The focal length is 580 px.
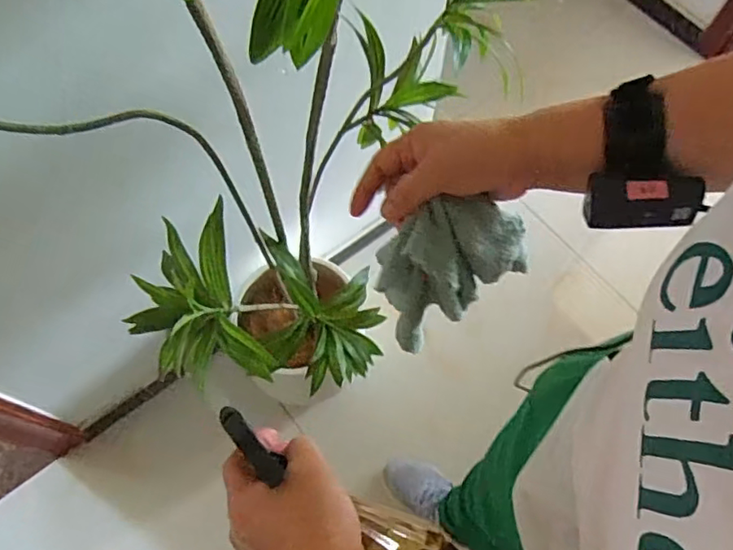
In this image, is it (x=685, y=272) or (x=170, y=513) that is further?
(x=170, y=513)

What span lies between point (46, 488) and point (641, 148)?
4.367 ft

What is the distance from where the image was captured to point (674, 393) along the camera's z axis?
23.2 cm

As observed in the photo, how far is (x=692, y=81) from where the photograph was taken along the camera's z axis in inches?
14.61

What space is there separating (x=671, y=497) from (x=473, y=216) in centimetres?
25.2

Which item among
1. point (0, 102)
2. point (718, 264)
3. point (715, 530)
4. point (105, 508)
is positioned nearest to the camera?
point (715, 530)

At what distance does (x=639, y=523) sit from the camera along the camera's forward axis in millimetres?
235

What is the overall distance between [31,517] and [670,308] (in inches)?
53.02

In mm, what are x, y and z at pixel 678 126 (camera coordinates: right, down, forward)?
(201, -95, 373)

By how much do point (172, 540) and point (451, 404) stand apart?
692 millimetres

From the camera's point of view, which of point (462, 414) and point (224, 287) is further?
point (462, 414)

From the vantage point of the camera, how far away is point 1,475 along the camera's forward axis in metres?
1.287

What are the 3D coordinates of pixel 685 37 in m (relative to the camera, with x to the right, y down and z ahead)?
(1.016, -0.758, 1.848)

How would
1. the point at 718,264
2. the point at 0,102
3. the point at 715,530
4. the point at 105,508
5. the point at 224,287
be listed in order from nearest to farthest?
the point at 715,530
the point at 718,264
the point at 0,102
the point at 224,287
the point at 105,508

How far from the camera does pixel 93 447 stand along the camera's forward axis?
130.9cm

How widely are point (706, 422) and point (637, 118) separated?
23.4 centimetres

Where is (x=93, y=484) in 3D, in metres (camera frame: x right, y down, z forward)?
(-0.597, 0.459, 1.270)

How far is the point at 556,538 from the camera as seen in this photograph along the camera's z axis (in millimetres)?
402

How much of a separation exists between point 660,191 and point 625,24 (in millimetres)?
1747

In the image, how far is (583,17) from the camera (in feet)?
5.996

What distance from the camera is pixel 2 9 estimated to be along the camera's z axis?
557 millimetres

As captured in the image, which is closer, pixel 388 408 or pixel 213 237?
pixel 213 237

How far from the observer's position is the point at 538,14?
182.1cm
